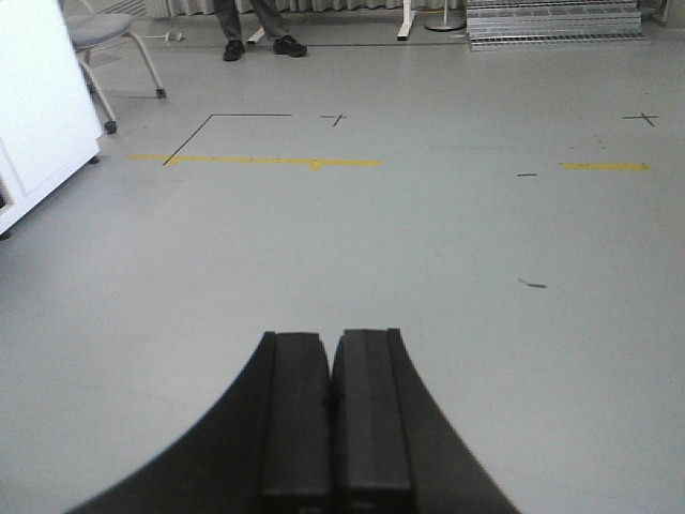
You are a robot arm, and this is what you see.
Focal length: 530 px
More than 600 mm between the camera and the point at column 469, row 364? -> Yes.
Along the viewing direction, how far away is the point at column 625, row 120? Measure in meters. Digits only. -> 2.223
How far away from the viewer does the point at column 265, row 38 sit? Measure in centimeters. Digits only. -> 374.0
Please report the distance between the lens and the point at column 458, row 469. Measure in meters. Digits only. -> 0.094
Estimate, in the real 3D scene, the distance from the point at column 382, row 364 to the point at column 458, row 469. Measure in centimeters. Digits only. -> 3.8
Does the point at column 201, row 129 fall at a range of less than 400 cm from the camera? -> Yes.
